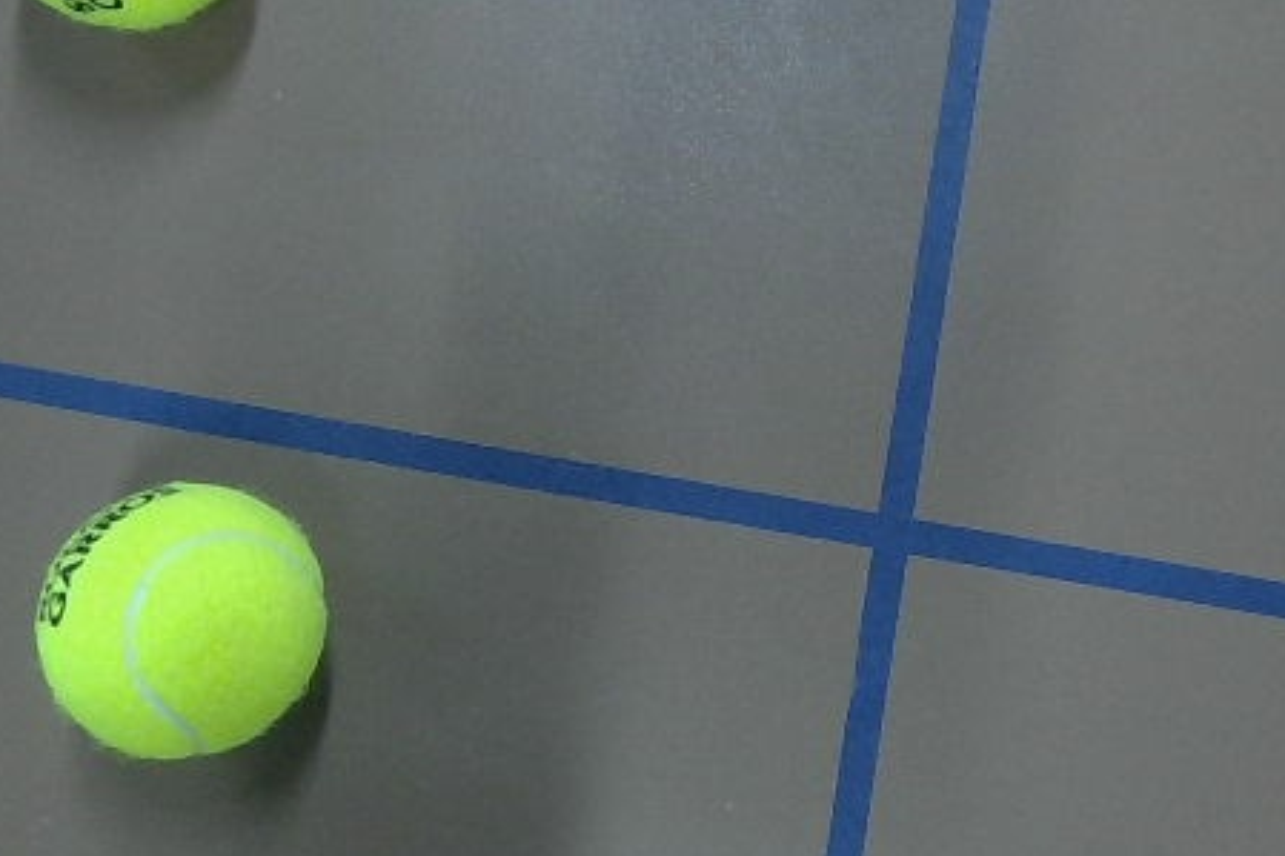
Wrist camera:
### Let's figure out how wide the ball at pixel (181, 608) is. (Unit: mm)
67 millimeters

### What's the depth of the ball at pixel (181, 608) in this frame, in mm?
306 millimeters

